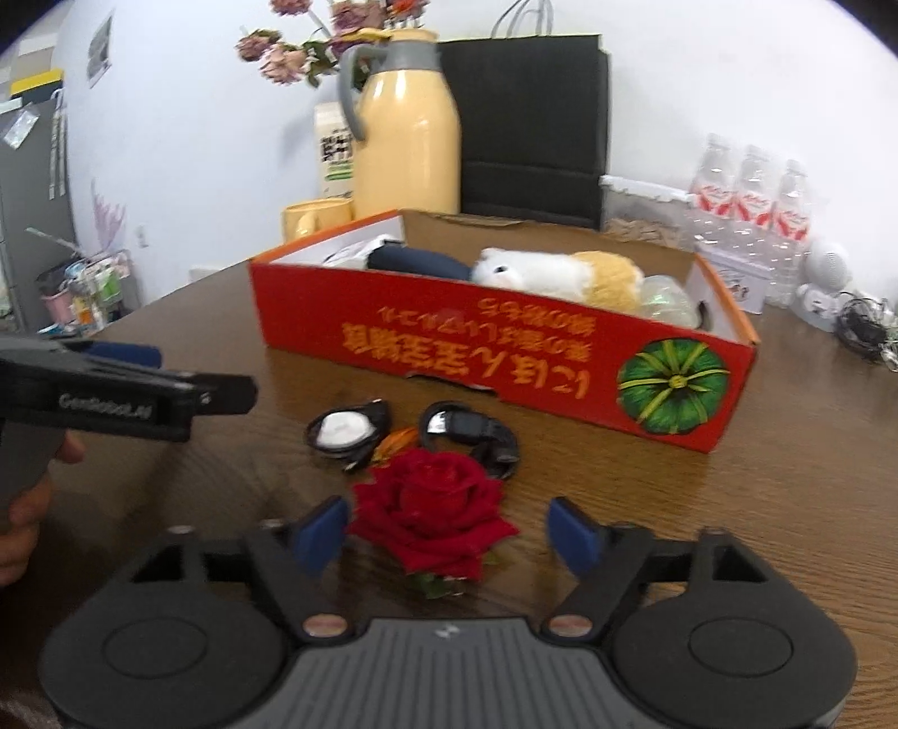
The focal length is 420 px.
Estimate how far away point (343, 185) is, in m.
0.571
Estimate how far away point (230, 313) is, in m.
0.376
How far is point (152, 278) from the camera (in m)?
1.313
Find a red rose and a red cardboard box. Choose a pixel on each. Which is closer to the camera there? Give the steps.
Red rose: at (428, 507), depth ~ 14.2 cm
Red cardboard box: at (637, 375), depth ~ 20.0 cm
Comparison: 14.2 < 20.0
Answer: red rose
